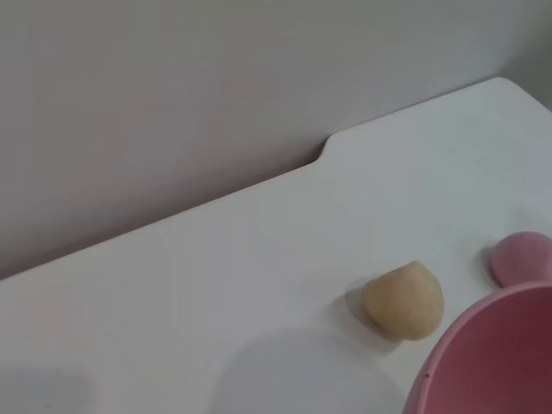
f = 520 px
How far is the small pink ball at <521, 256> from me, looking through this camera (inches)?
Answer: The small pink ball at <521, 256> sits about 18.0 inches away.
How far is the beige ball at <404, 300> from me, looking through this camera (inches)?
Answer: The beige ball at <404, 300> sits about 14.4 inches away.
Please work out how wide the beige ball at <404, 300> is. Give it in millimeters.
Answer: Something like 55 millimeters.
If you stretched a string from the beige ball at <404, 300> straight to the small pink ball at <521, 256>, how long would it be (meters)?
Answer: approx 0.155 meters
